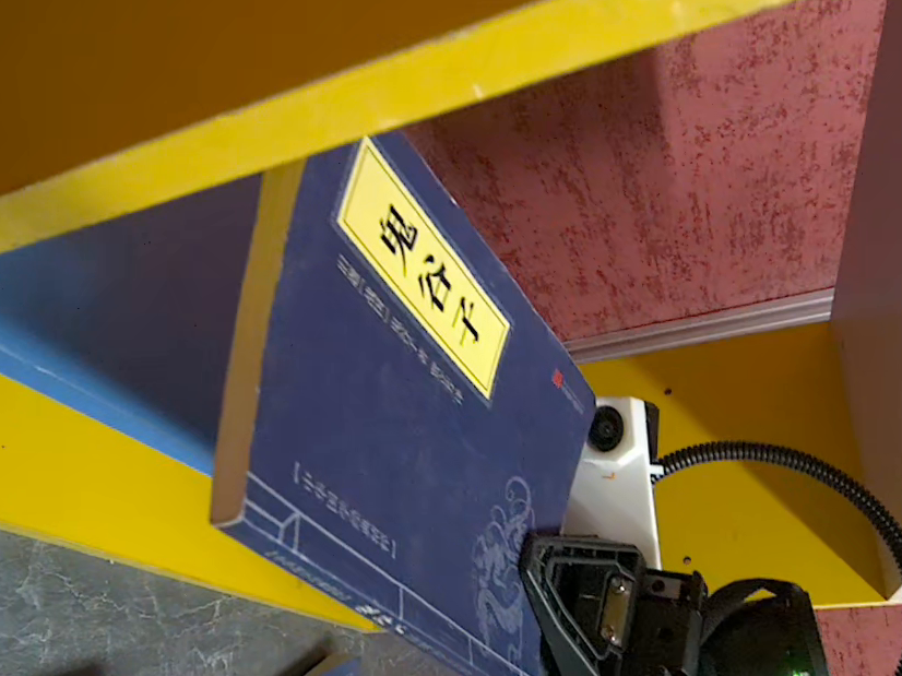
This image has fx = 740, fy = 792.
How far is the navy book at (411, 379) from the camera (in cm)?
20.7
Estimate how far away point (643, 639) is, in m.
0.324
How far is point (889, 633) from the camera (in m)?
0.824
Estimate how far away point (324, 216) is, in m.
0.182
